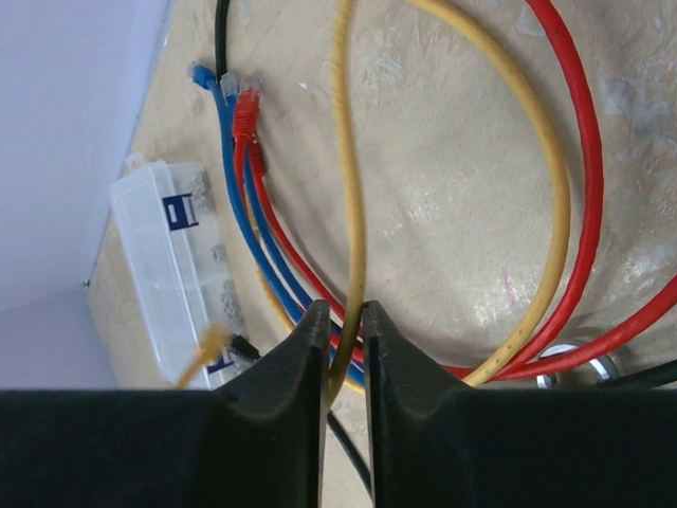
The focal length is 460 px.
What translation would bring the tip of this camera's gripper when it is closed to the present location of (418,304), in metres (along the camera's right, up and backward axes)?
(0.040, 0.002, -0.092)

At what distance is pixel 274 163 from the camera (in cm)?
30.7

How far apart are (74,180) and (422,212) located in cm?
50.9

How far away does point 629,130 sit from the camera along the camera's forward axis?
14.9cm

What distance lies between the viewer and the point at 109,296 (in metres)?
0.758

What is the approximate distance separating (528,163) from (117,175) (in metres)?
0.558

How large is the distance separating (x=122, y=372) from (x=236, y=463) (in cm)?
89.5

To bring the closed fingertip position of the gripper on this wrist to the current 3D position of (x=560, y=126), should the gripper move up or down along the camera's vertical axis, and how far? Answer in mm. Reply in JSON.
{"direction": "up", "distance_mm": 75}

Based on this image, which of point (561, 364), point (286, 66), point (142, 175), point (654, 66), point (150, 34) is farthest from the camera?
point (150, 34)

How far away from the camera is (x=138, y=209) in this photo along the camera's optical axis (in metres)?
0.401

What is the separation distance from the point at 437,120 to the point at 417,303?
9.3cm

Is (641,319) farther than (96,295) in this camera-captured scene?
No

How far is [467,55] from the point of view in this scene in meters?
0.186

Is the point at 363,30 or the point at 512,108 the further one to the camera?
the point at 363,30

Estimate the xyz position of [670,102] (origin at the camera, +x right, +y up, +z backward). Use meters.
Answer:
(0.103, 0.047, -0.139)

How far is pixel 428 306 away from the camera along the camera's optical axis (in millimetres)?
235

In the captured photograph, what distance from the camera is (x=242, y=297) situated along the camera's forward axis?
1.279 ft

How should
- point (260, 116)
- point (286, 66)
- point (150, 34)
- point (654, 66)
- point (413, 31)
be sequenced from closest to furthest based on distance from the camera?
1. point (654, 66)
2. point (413, 31)
3. point (286, 66)
4. point (260, 116)
5. point (150, 34)

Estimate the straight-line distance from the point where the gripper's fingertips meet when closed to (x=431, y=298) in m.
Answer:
0.096

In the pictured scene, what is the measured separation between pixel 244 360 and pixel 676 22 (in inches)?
12.97

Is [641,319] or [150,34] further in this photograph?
[150,34]

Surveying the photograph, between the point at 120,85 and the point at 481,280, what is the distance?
1.346 ft

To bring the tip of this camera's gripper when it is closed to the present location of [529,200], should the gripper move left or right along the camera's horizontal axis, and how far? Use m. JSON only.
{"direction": "right", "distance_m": 0.074}

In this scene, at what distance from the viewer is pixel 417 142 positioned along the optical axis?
216 mm

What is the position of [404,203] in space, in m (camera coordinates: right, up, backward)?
(0.033, 0.025, -0.230)

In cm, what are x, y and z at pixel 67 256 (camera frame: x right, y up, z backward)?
(-44.9, -0.5, -76.6)

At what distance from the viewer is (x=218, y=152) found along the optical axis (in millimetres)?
360
